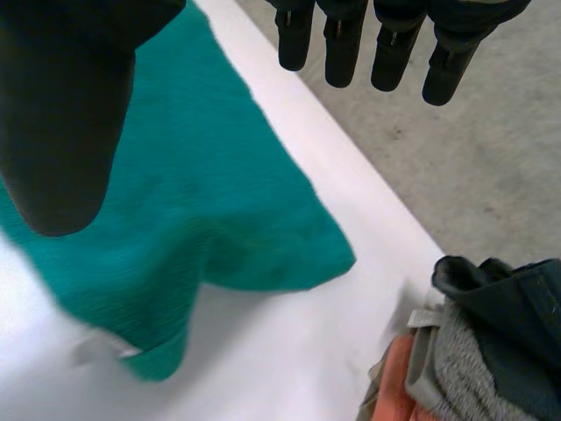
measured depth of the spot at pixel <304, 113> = 62.2 cm.
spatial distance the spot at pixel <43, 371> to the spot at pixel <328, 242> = 28.7 cm.
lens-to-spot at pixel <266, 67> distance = 64.5 cm.
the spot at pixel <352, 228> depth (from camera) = 47.8 cm.
